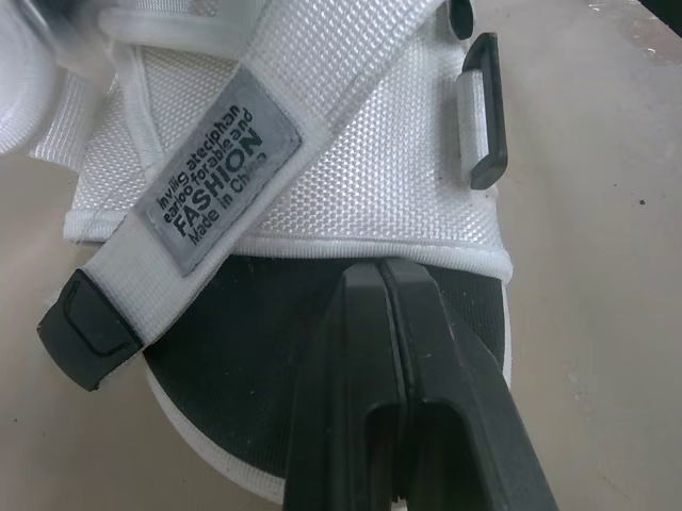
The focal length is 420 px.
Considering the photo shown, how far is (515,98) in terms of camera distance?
175 millimetres

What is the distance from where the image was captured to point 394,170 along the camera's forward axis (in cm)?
10.3

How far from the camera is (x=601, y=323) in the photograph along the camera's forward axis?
11.0 centimetres

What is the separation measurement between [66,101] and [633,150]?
0.601ft

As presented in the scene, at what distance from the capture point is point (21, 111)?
9.2 cm

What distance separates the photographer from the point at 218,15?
0.094 meters

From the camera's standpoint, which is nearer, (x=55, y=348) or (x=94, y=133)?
(x=55, y=348)

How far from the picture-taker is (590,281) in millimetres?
118

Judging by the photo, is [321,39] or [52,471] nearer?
[321,39]

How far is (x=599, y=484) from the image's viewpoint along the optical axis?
0.282 feet

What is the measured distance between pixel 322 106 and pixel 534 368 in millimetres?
80

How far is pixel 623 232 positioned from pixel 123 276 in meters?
0.141

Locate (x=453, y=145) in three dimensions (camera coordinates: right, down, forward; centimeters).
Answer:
(2.9, -2.9, 10.9)

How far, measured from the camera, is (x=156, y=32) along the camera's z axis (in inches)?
4.04

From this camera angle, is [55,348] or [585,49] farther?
[585,49]

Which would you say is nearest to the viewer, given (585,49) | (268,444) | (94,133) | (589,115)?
(268,444)

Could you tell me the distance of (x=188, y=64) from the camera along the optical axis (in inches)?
4.29

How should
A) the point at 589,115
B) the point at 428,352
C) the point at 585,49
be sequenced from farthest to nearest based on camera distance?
the point at 585,49, the point at 589,115, the point at 428,352

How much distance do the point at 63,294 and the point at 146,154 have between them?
40 millimetres

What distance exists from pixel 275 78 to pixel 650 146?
152 millimetres

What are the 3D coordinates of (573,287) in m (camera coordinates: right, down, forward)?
(0.065, 0.009, 0.116)

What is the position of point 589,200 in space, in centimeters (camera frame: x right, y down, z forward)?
(8.3, -1.8, 13.7)

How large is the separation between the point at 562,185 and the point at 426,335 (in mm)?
108
